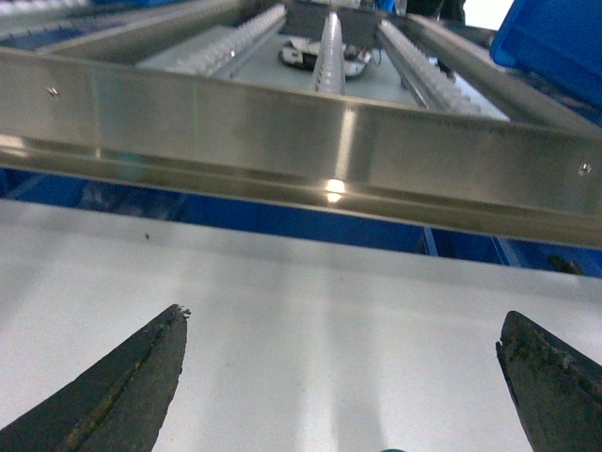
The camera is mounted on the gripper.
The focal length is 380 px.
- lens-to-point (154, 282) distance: 14 inches
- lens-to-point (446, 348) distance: 13 inches
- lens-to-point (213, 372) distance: 12 inches
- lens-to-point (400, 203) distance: 13 inches
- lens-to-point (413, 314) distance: 14 inches
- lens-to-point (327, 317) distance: 13 inches
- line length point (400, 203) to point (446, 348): 5 inches
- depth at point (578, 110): 13 inches
